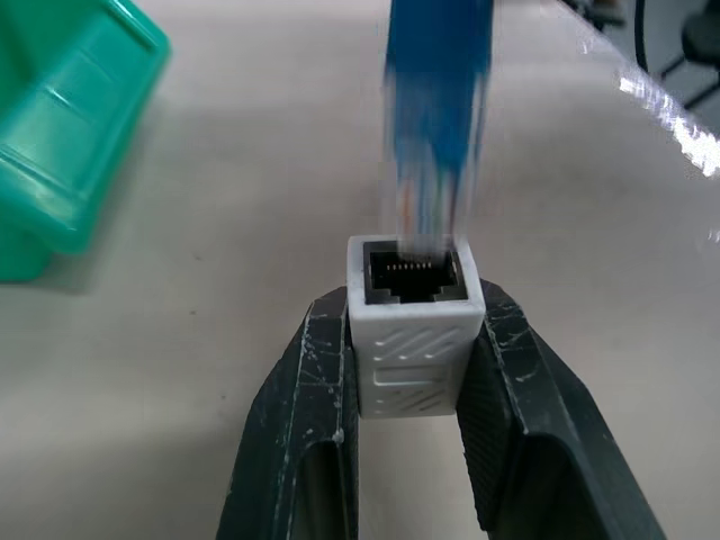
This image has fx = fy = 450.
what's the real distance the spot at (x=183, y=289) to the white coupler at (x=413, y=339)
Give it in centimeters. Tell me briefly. Straight line: 8.2 cm.
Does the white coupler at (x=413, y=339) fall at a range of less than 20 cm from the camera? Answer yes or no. Yes
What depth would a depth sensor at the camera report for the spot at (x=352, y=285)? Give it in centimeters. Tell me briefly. 7.4 cm or so.
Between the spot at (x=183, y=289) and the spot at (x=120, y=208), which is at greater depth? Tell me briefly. I think the spot at (x=120, y=208).
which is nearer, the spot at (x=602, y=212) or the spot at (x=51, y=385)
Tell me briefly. The spot at (x=51, y=385), by the look of it.
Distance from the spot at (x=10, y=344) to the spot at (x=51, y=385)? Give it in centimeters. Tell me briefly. My estimate is 1.9 cm.
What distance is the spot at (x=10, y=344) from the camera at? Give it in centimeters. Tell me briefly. Approximately 11.4 cm.
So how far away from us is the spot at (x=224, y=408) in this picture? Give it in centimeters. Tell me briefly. It's roughly 10.5 cm from the lens.
